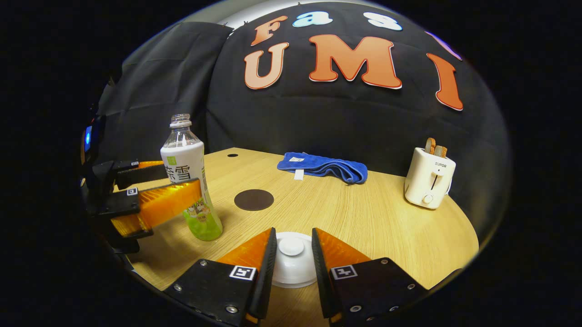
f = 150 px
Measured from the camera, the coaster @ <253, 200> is 31.6cm away.
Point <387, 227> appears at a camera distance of 21.8cm.
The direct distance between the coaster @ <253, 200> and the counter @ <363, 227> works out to 24.4cm.
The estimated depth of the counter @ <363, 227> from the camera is 23.0cm.
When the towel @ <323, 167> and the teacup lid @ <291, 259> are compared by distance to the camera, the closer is the teacup lid.
